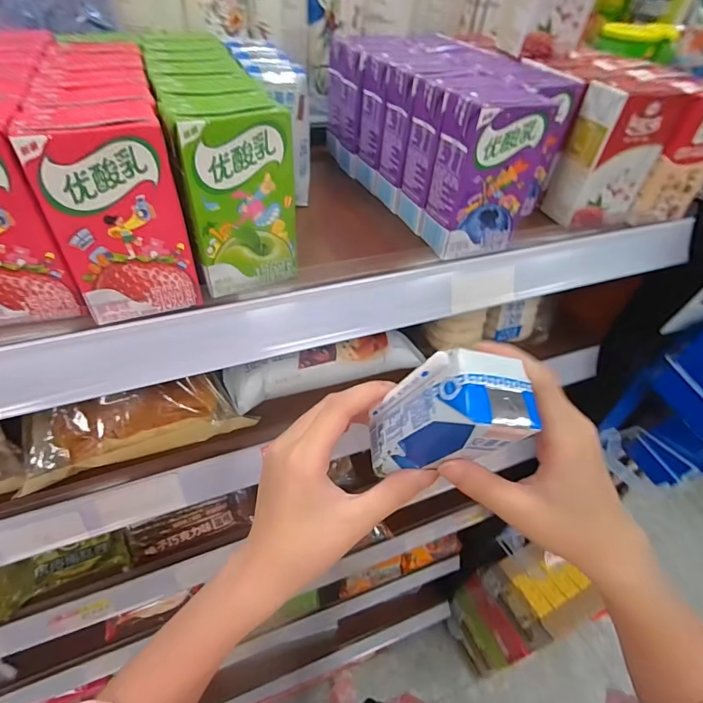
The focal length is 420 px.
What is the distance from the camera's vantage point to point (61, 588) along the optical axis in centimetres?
46.1

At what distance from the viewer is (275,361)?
0.405m

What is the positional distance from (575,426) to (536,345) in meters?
0.337

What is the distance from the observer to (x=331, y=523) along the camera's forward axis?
237mm

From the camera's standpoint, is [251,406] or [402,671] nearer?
[251,406]

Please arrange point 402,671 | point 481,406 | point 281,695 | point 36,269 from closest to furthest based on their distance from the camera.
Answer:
1. point 481,406
2. point 36,269
3. point 281,695
4. point 402,671

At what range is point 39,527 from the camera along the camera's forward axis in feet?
1.144

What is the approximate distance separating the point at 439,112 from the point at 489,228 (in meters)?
0.090

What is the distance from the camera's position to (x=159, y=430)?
36.9 cm

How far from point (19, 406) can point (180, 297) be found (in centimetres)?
11.5

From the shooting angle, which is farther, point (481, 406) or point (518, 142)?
point (518, 142)

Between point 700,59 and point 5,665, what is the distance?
1.122 metres

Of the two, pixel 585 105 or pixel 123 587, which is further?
pixel 123 587

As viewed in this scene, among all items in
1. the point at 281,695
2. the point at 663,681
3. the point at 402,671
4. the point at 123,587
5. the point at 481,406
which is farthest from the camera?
the point at 402,671

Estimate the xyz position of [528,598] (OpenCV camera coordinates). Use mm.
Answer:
(376, 529, 863)

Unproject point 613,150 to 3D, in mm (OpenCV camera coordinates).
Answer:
(212, -161, 352)

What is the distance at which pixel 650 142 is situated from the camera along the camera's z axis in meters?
0.358

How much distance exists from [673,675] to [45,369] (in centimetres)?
44.7

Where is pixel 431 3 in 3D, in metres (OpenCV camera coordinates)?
(0.090, -0.389, 0.496)

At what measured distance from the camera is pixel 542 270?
369 millimetres

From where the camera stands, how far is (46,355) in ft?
0.829

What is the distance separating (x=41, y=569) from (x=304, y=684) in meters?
1.033

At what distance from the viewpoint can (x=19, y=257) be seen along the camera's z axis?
23.0 centimetres
